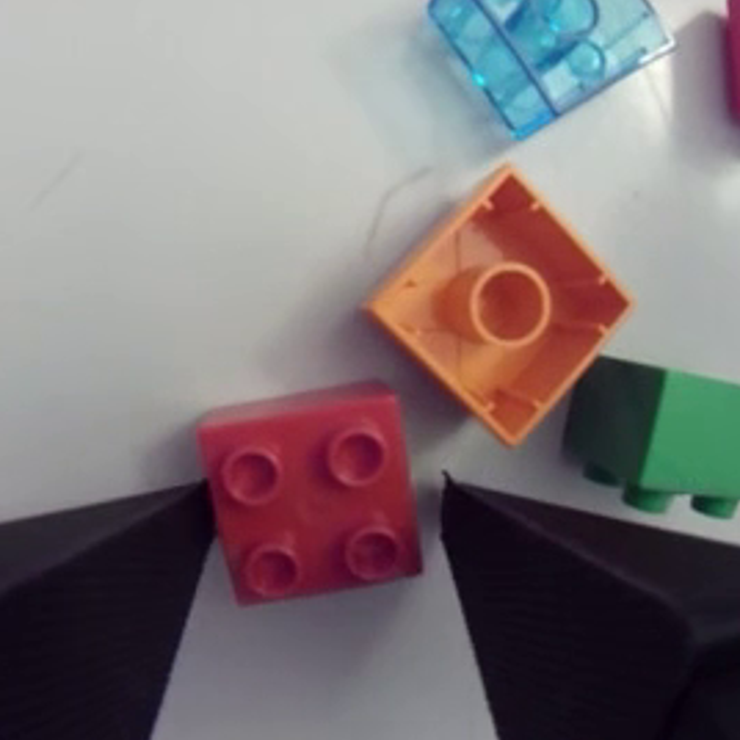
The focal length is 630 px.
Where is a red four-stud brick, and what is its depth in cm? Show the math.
Location: (307, 495)
Edge pixels: (214, 511), (410, 476)
Size in the image = √((410 - 214)² + (511 - 476)²) = 199 px
True size ≈ 3.1 cm
Depth = focal length × true size / size in the image = 630 × 3.1 / 199 = 9.8 cm
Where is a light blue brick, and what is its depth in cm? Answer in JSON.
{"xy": [553, 17], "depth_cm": 9.1}
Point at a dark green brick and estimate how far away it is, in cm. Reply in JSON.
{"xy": [680, 429], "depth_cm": 8.5}
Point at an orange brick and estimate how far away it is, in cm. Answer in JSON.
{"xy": [495, 299], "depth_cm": 9.8}
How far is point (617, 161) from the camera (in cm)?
11.3
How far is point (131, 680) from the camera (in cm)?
7.1
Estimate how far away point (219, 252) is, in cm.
11.0
